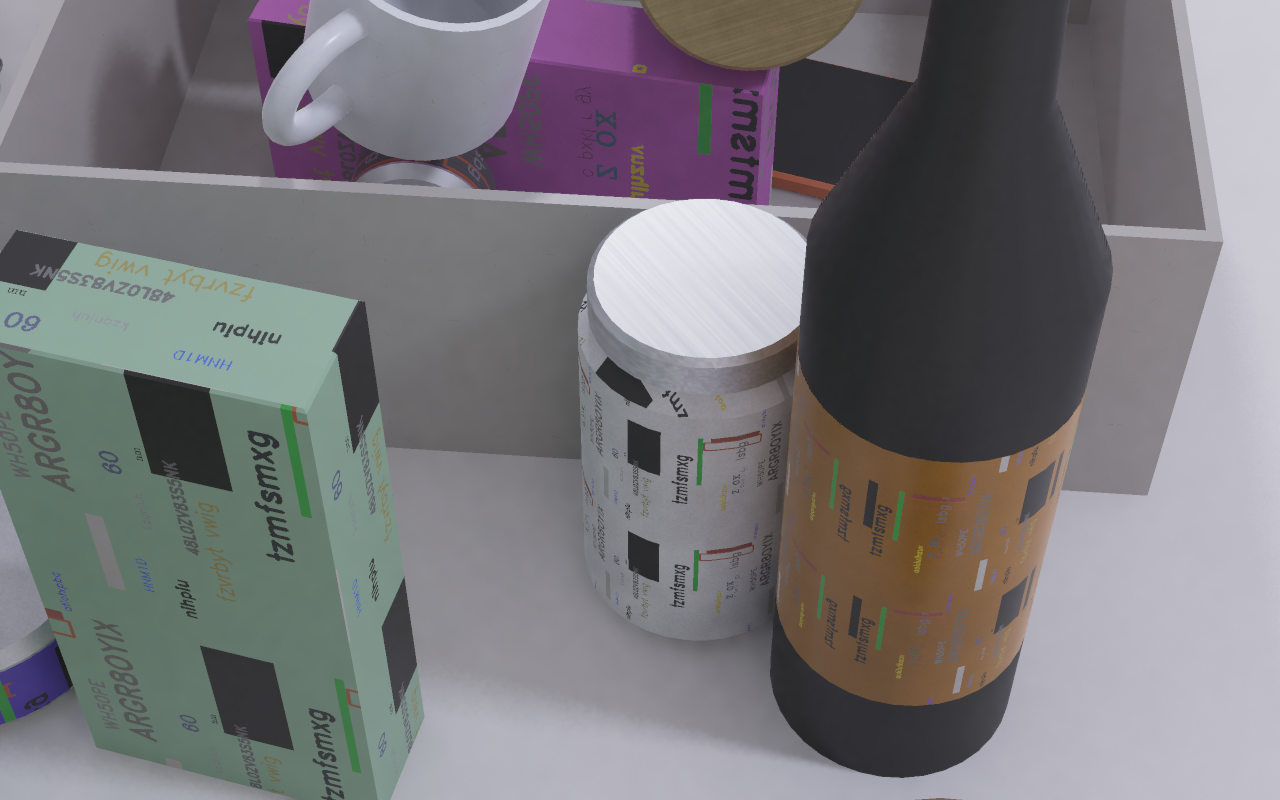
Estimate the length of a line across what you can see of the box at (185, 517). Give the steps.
Real size ≈ 10.1 cm
Endpoints: (20, 541), (391, 488)
Apparent size = √((391 − 20)² + (541 − 488)²) = 375 px
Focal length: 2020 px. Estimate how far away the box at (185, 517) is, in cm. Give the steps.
Distance from the camera = focal length × real size ÷ apparent size = 2020 × 10.1 ÷ 375 = 54.4 cm
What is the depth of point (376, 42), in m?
0.623
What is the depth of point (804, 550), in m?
0.565
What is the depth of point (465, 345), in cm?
66.3
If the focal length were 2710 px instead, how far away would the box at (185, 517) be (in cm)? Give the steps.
Distance from the camera = focal length × real size ÷ apparent size = 2710 × 10.1 ÷ 375 = 73.0 cm
